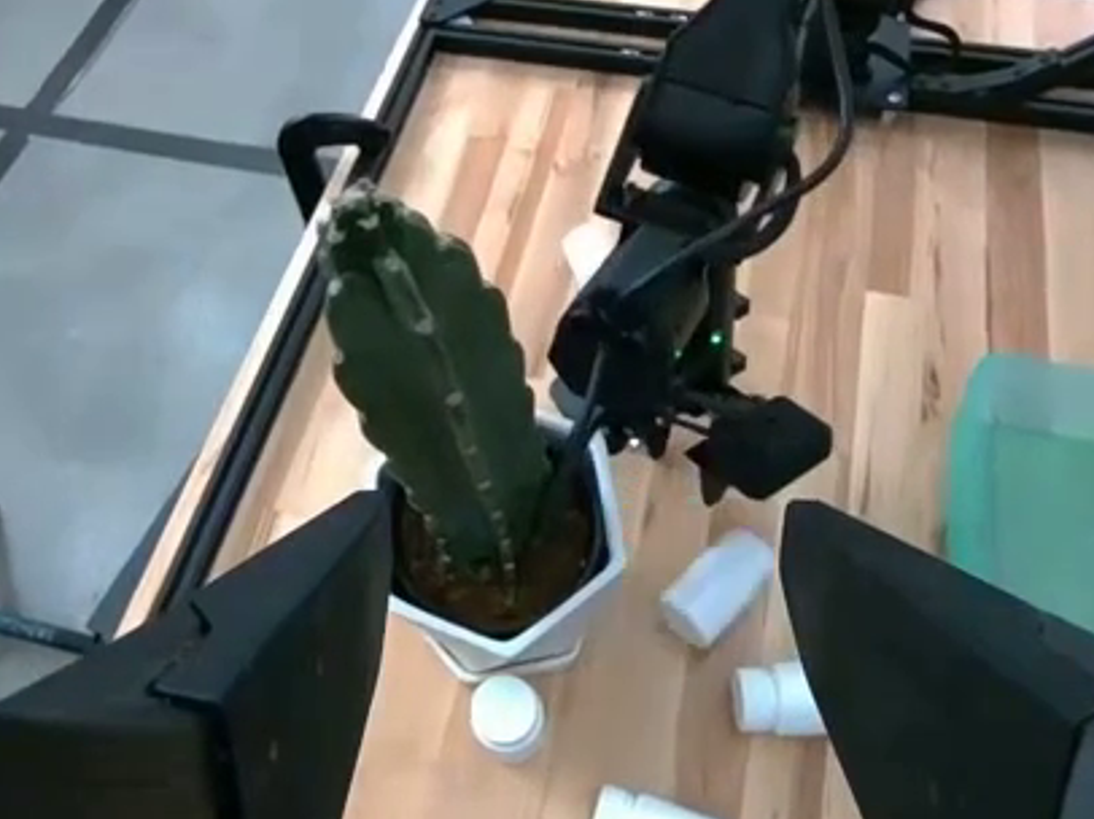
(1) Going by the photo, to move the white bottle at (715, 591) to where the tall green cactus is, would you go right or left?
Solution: Left
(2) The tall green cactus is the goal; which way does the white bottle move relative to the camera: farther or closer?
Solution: Closer
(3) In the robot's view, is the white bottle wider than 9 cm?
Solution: No
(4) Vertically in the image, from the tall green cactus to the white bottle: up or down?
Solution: Down
